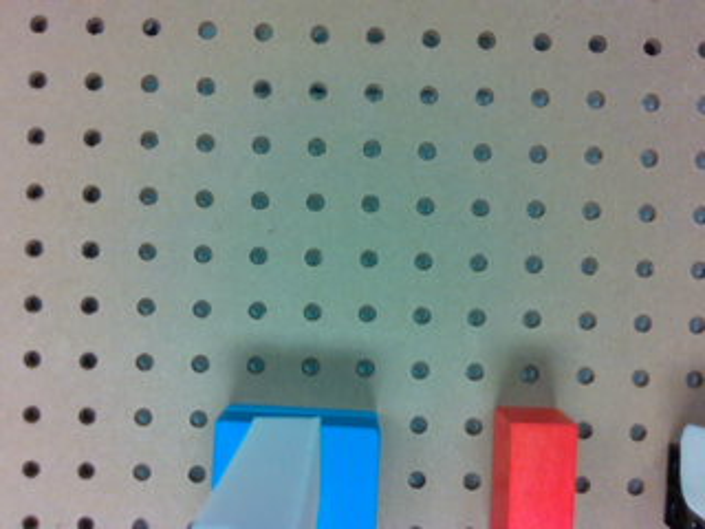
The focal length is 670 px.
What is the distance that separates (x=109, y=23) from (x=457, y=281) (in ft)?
0.647

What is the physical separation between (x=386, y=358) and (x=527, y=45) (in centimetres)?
15.7

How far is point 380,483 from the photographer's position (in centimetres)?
31.4

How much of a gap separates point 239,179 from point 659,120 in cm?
19.5

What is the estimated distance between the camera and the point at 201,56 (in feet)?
1.014

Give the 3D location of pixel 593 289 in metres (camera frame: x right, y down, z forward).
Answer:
(0.111, 0.012, 0.314)

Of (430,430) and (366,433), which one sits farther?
(430,430)

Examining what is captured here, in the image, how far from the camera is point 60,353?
0.312 m

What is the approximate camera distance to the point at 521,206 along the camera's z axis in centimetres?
31.3

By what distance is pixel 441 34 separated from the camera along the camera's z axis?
1.017ft

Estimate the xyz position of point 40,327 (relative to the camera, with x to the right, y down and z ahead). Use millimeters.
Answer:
(-143, 29, 312)

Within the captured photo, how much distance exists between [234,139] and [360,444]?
14.7 cm

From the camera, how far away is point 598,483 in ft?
1.037

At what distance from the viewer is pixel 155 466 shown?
1.028 ft

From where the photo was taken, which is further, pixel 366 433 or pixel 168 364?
pixel 168 364

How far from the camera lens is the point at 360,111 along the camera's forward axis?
1.019 feet

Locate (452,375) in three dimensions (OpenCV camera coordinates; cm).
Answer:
(4.6, 5.2, 31.4)

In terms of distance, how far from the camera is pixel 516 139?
31.2 centimetres

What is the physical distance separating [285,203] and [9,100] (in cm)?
13.3

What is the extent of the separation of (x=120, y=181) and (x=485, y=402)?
0.644 ft

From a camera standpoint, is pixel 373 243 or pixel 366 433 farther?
pixel 373 243
